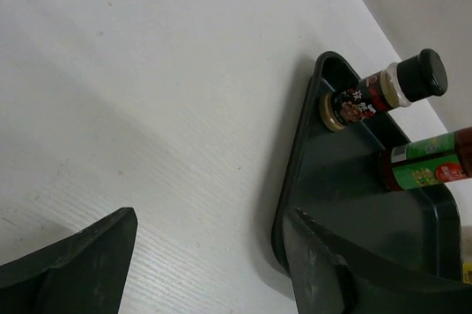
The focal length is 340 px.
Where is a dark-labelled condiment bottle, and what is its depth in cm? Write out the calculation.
Location: (410, 80)
Edge pixels: (376, 73), (389, 110)
Apparent span = √((389 - 376)² + (110 - 73)²) = 39 px
Real span ≈ 3.4 cm
Depth = focal length × real span / apparent span = 340 × 3.4 / 39 = 29.6 cm
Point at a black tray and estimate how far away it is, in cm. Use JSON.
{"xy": [410, 229], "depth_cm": 42.8}
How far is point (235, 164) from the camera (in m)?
0.258
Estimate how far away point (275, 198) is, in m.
0.278
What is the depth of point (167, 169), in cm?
21.9
